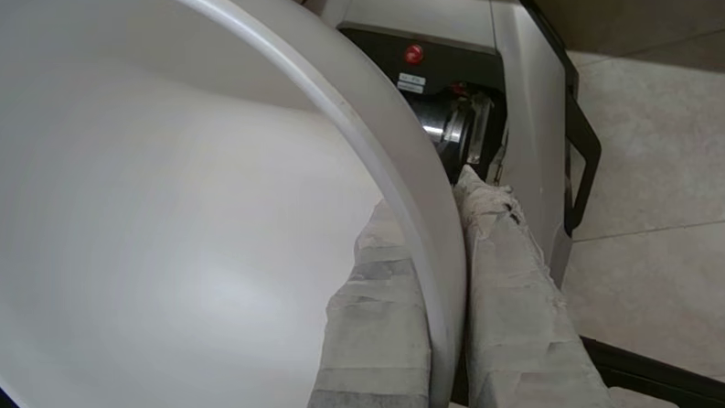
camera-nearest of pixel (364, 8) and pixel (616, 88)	Pixel (364, 8).
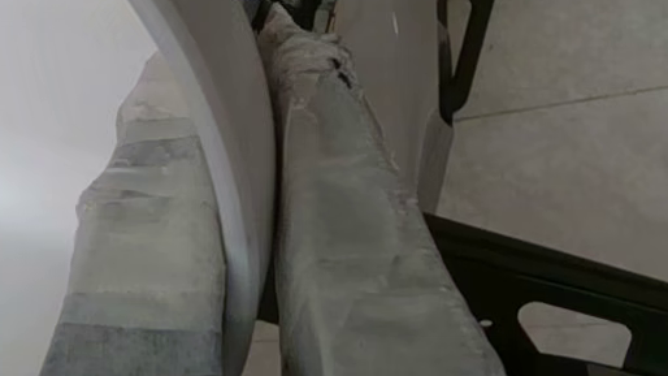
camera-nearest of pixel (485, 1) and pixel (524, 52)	Pixel (485, 1).
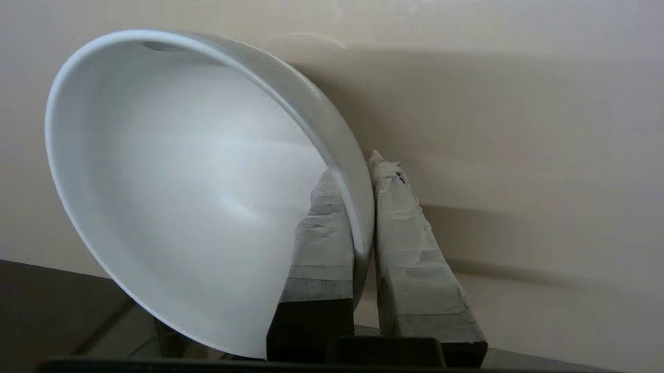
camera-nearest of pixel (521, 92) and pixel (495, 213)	Pixel (521, 92).
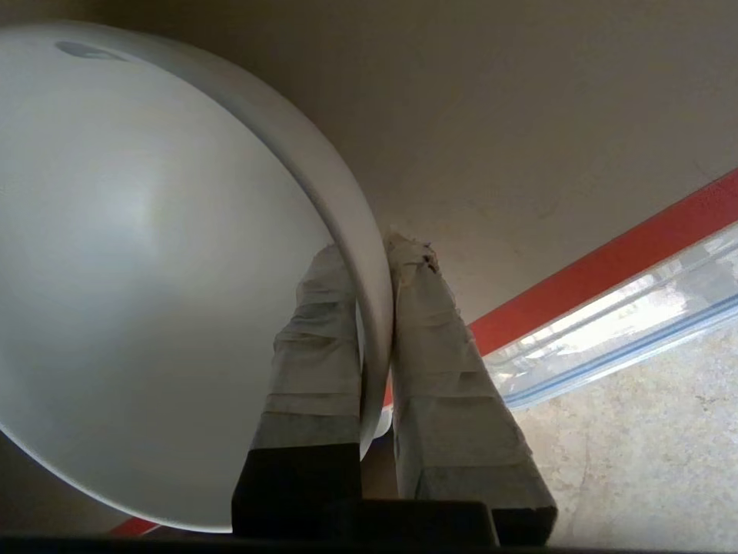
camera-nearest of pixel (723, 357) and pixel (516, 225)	Pixel (516, 225).
